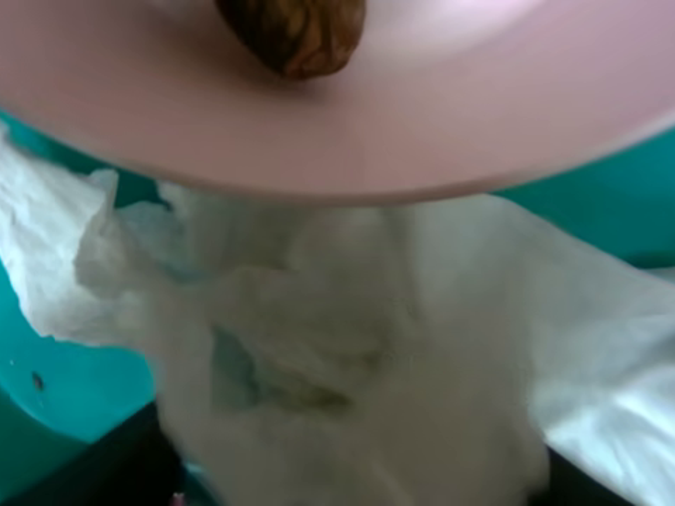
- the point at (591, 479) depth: 6 cm
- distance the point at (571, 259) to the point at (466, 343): 3 cm
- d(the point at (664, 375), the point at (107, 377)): 13 cm
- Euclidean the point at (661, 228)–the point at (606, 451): 5 cm
